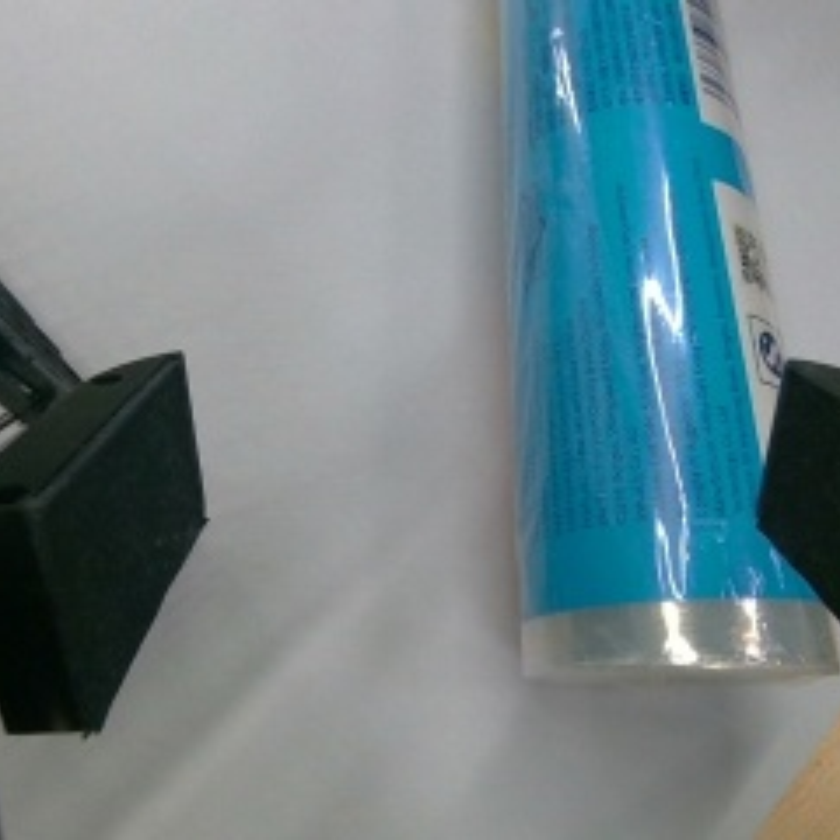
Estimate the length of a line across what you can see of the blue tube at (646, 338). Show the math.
Actual span ≈ 5.4 cm
Opposite edges: (516, 342), (778, 334)
Span in the image = sqrt((778 - 516)^2 + (342 - 334)^2) = 262 px
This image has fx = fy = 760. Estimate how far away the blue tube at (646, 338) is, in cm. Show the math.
Distance from the camera = focal length * actual span / span in the image = 760 * 5.4 / 262 = 15.7 cm
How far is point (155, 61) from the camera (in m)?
0.236
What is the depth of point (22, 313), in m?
0.206
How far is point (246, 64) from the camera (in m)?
0.238
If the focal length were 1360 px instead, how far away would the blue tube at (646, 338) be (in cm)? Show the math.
Distance from the camera = focal length * actual span / span in the image = 1360 * 5.4 / 262 = 28.0 cm
